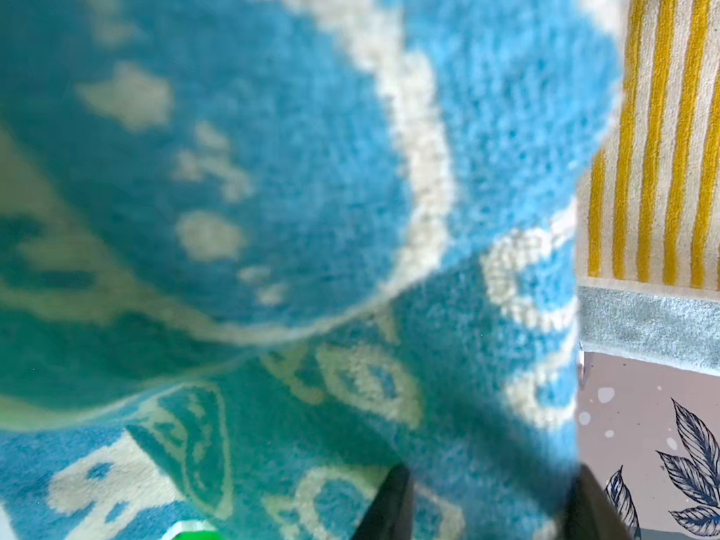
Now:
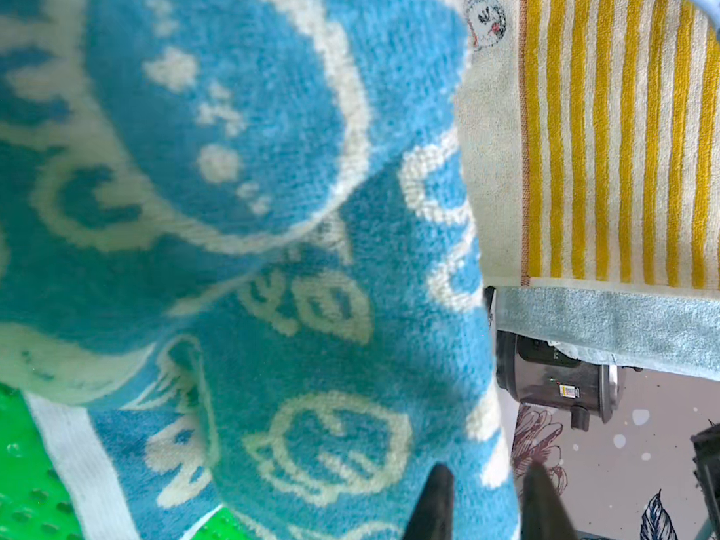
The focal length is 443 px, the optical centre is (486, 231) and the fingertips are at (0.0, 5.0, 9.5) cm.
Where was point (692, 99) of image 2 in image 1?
[673, 81]
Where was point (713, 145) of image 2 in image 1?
[693, 132]
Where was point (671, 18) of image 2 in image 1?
out of view
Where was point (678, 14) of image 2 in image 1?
out of view
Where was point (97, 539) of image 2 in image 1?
out of view
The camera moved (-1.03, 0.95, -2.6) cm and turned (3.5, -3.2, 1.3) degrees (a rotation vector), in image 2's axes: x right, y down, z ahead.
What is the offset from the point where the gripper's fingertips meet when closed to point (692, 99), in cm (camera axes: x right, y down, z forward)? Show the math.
Same point in image 1: (673, 81)
Lens distortion: small
Corrected for the turn = (673, 81) rotated by (-3.5, 3.2, -1.3) degrees = (696, 103)
Disparity in x = 696 − 692 = 4 px, too small to triangulate
Estimated depth ≈ 26.2 cm
Right of the camera ≈ 12.2 cm
Down from the camera ≈ -7.3 cm
Offset = (right, down, depth) − fingertips = (12.2, -7.3, 26.2) − (0.0, 5.0, 9.5) = (12.2, -12.3, 16.7) cm
Between the fingers? no
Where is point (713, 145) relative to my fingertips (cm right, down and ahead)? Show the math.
Same point in image 1: (693, 132)
Lens distortion: small
Corrected for the turn = (693, 132) rotated by (-3.5, 3.2, -1.3) degrees = (719, 153)
Disparity in y = 153 − 145 = 8 px, too small to triangulate
Estimated depth ≈ 26.7 cm
Right of the camera ≈ 13.7 cm
Down from the camera ≈ -4.9 cm
Offset = (right, down, depth) − fingertips = (13.7, -4.9, 26.7) − (0.0, 5.0, 9.5) = (13.7, -9.9, 17.2) cm
Between the fingers? no
